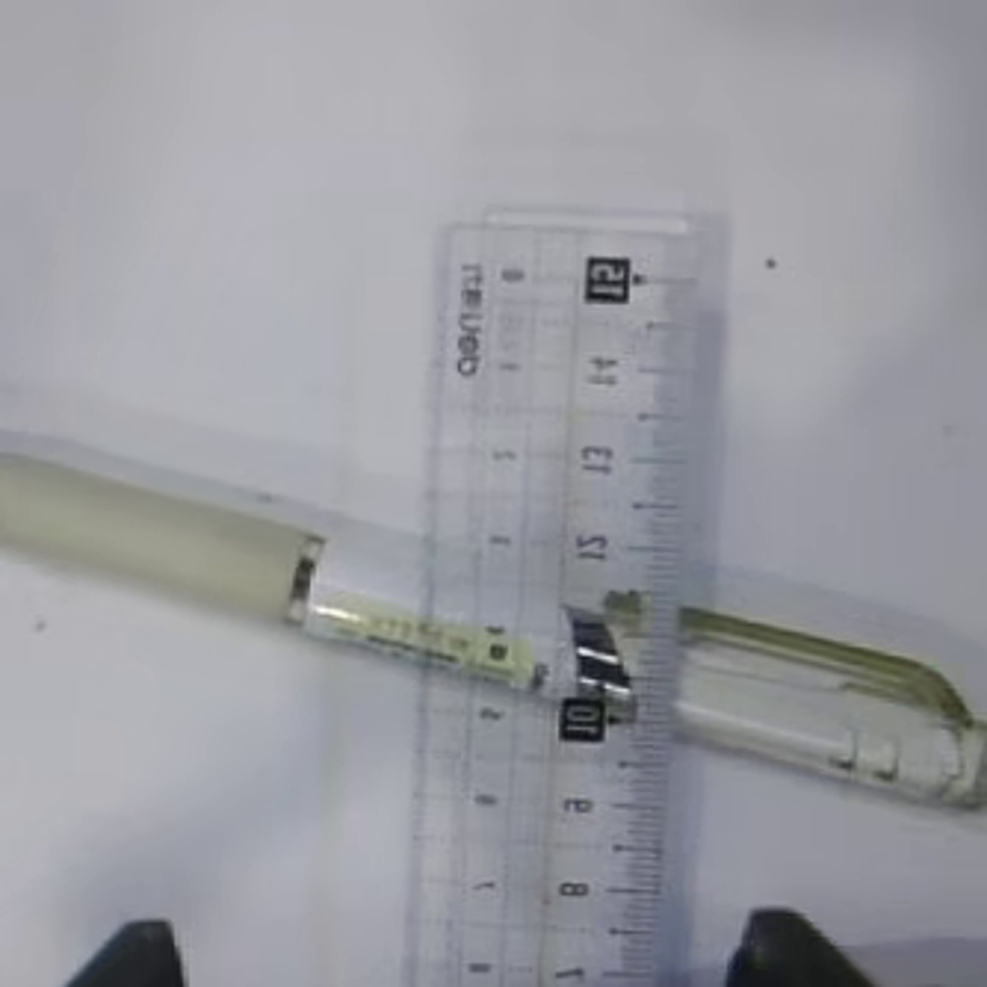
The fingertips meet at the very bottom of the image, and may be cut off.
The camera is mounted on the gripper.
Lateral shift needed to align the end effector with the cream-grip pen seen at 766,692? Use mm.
right 39 millimetres
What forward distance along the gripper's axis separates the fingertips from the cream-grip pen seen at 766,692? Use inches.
2.1 inches
